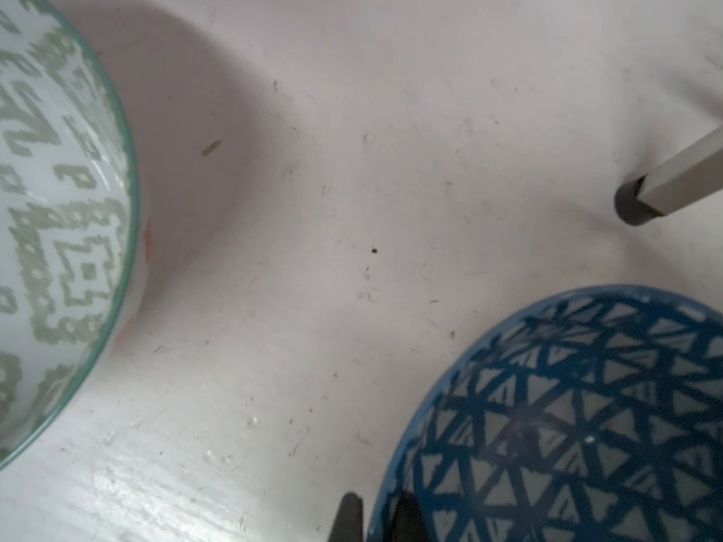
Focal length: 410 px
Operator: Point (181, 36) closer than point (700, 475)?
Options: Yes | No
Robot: No
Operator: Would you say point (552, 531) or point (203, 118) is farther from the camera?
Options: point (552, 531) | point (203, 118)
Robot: point (203, 118)
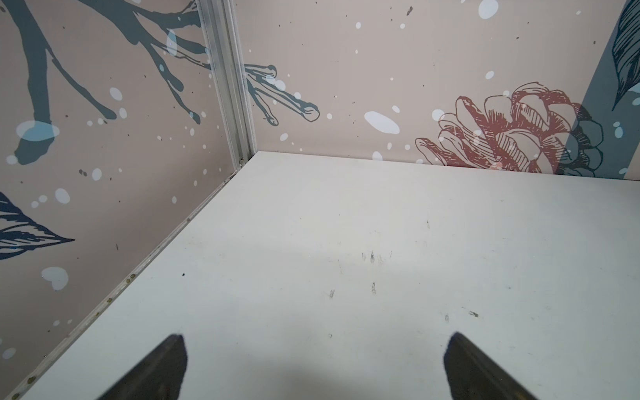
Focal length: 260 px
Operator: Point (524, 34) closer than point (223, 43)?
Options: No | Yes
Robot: Yes
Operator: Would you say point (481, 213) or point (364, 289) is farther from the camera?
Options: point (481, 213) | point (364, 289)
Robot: point (481, 213)
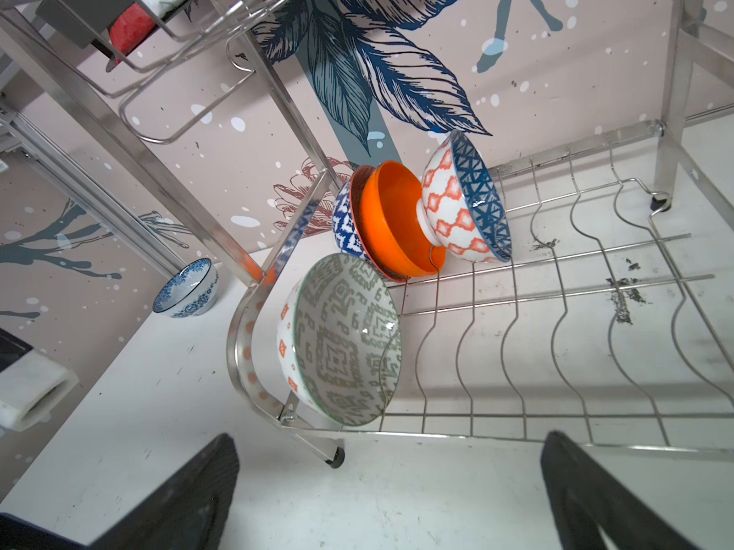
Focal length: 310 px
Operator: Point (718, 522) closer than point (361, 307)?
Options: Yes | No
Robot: Yes
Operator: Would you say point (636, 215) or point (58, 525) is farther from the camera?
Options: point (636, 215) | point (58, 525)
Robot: point (58, 525)
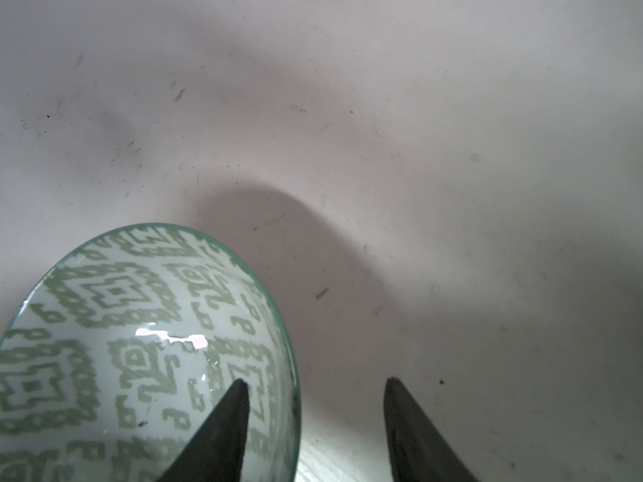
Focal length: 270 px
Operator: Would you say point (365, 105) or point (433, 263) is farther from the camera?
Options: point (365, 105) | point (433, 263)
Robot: point (365, 105)
